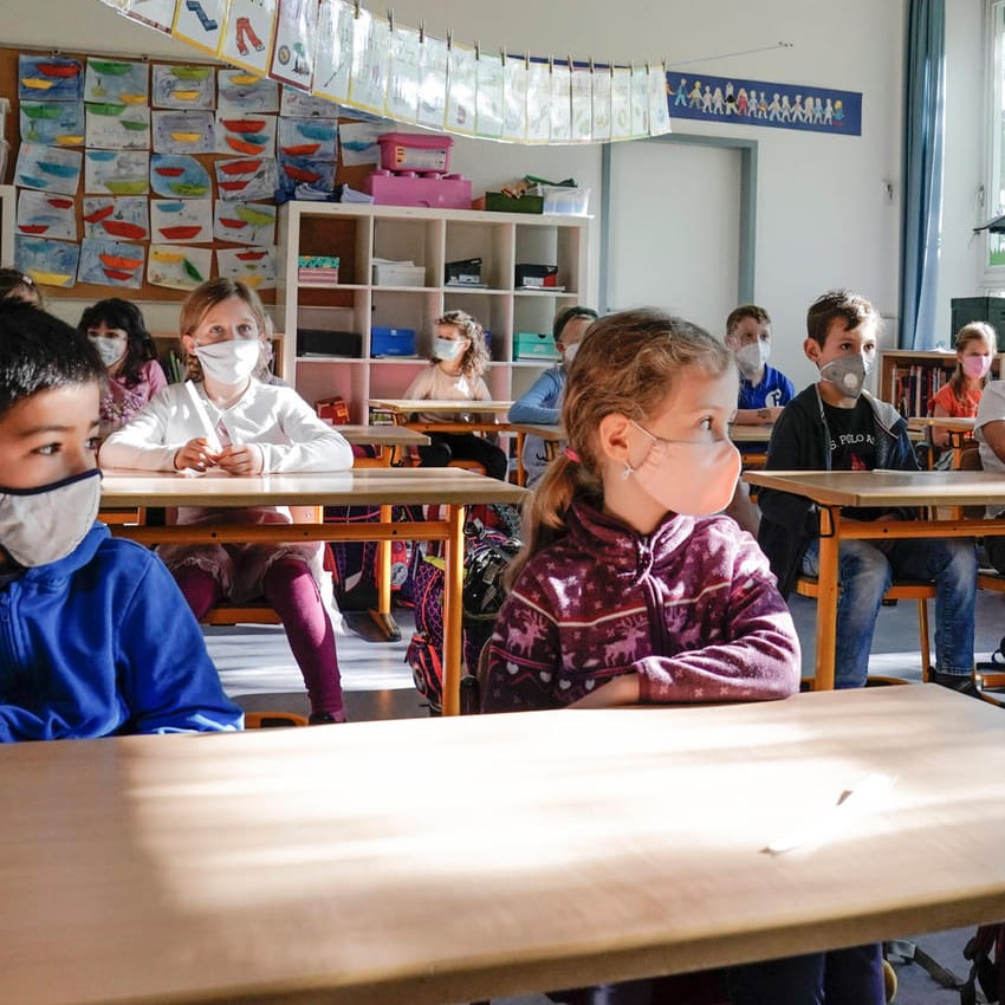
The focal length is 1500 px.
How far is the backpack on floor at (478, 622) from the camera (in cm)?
296.7
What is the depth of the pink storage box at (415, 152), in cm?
751.6
